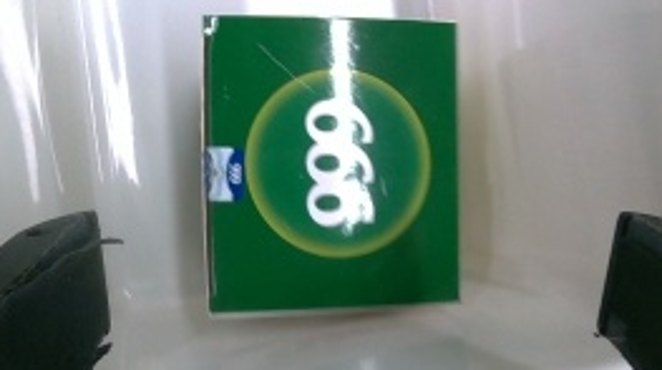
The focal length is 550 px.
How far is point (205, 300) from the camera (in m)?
0.235
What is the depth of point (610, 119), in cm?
25.8
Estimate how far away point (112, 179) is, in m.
0.229
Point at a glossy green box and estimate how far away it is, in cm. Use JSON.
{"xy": [331, 119], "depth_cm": 15.6}
